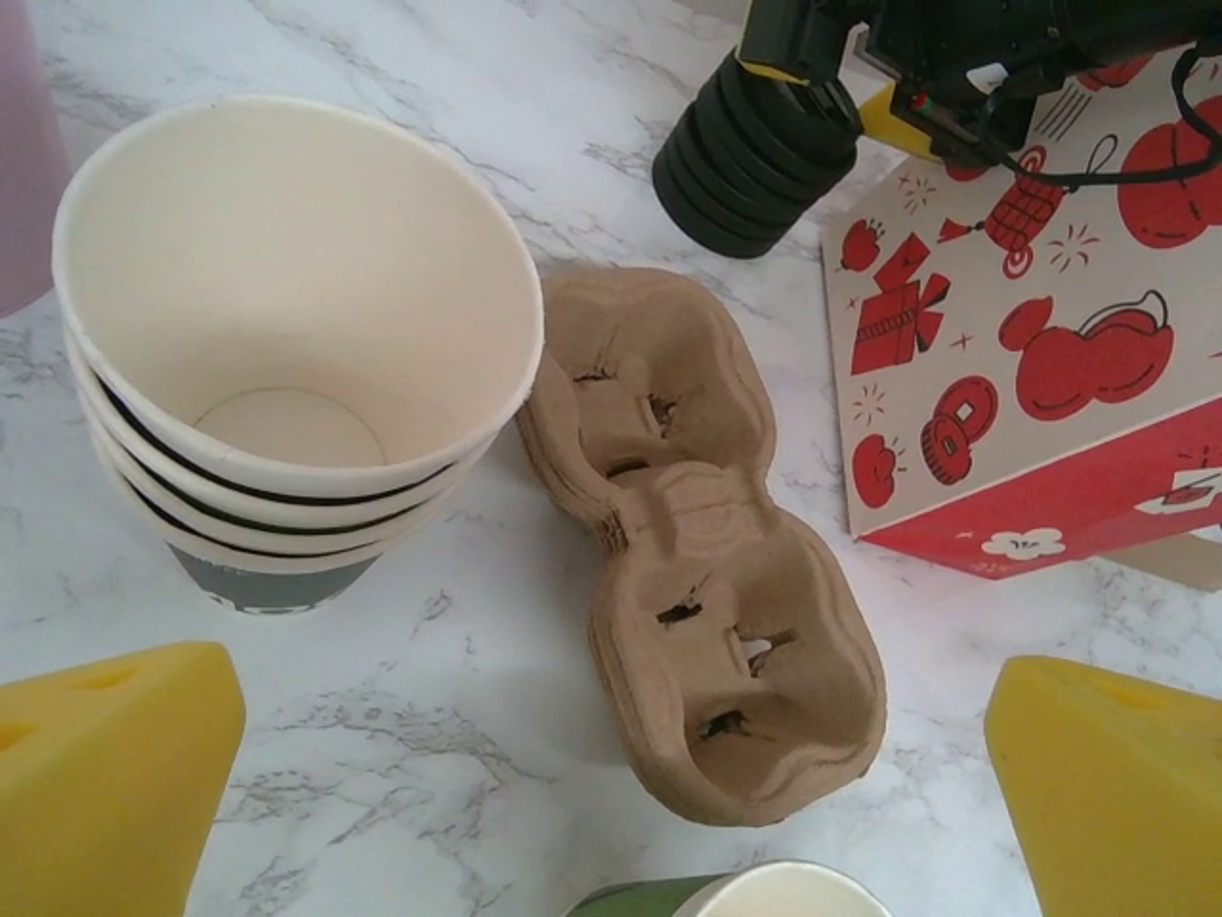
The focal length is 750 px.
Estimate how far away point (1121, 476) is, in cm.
29.2
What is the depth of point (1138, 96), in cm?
29.1
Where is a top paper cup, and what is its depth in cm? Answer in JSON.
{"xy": [298, 291], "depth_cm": 18.8}
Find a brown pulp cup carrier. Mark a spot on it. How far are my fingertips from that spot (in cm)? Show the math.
Where the fingertips would meet: at (615, 688), depth ≈ 9.5 cm
Brown pulp cup carrier: at (739, 669), depth ≈ 30.2 cm
Forward = object depth - fingertip depth = 30.2 - 9.5 = 20.7 cm
Right of the fingertips ≈ 5.2 cm
Down from the fingertips ≈ 5.7 cm
Straight-line distance = √(forward² + right² + down²) = √(20.7² + 5.2² + 5.7²) = 22.1 cm
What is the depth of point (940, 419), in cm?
34.6
